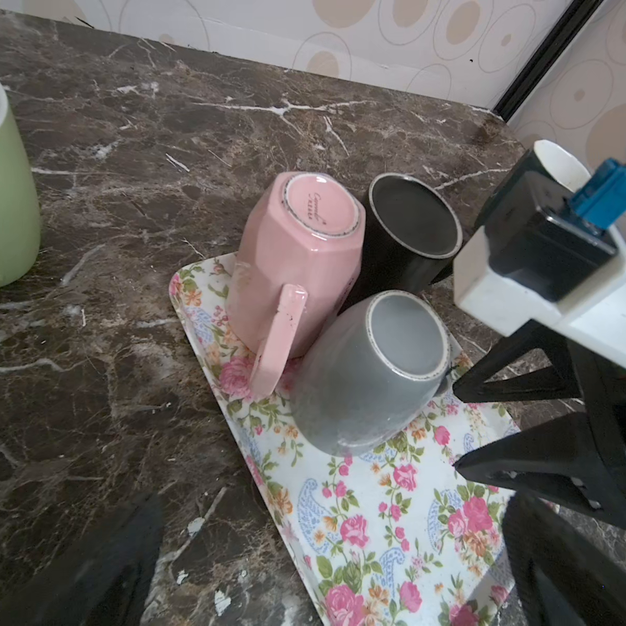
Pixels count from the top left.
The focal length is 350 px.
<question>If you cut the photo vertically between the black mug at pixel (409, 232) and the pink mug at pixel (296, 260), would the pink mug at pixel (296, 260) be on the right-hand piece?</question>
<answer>no</answer>
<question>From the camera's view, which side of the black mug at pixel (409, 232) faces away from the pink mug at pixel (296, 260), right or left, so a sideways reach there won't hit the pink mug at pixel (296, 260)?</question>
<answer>right</answer>
